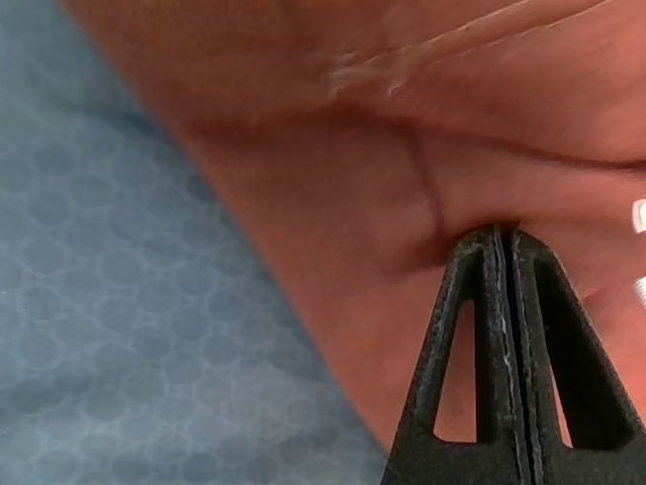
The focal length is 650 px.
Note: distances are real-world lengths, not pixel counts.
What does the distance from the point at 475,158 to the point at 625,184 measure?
0.03 m

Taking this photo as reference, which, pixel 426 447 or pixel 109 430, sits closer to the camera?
pixel 426 447

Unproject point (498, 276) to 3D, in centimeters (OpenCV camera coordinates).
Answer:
(2.9, 0.6, 10.4)

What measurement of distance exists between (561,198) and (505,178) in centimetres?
1.3

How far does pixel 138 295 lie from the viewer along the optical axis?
0.424 feet

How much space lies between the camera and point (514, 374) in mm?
87

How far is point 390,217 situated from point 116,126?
0.168 ft

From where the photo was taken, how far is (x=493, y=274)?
0.344ft

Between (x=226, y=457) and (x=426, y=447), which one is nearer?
(x=426, y=447)

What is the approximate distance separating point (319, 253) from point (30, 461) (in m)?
0.07

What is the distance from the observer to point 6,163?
0.400 ft

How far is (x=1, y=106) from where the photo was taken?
12.0 centimetres

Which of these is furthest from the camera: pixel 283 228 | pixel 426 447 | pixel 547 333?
pixel 283 228

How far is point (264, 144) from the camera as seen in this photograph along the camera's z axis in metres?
0.12

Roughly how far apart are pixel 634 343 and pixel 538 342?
0.06 metres

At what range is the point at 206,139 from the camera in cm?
12.5

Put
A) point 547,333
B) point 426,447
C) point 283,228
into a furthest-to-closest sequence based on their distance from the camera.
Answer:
point 283,228 > point 547,333 > point 426,447

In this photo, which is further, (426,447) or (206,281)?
(206,281)

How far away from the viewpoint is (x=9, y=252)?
0.12 meters

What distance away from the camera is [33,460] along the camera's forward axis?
130 mm

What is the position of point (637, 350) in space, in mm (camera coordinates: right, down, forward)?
(73, 25, 140)

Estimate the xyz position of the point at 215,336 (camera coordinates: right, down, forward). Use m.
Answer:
(-0.021, 0.019, 0.134)

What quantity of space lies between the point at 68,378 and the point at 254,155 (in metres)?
0.05
